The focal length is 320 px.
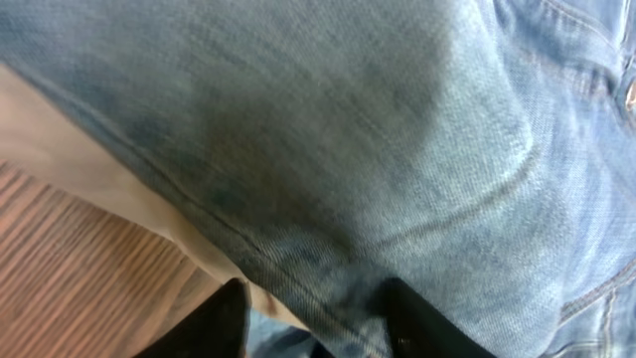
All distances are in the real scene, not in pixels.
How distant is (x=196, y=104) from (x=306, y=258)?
4.7 centimetres

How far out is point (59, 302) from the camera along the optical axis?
12.4 centimetres

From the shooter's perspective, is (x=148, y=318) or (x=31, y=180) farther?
(x=148, y=318)

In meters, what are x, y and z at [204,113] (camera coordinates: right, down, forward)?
(-0.026, -0.015, 0.076)

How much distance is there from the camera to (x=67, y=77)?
7.2 cm

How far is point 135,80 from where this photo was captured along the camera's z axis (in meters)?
0.073

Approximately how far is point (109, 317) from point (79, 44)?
0.111 m

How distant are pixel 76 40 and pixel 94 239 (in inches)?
3.32

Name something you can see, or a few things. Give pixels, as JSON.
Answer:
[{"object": "denim", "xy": [397, 130]}, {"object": "beige garment", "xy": [90, 160]}]

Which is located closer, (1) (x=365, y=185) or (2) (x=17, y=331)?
(1) (x=365, y=185)

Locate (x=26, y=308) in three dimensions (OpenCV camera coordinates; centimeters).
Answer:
(-10.8, 4.9, 12.0)

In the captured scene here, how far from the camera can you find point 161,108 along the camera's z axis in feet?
0.248

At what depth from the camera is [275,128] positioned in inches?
3.06

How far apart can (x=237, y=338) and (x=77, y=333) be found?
89 millimetres

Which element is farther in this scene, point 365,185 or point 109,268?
point 109,268

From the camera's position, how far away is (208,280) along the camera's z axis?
5.70 inches

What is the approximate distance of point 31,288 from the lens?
4.70 inches

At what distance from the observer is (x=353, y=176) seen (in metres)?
0.083
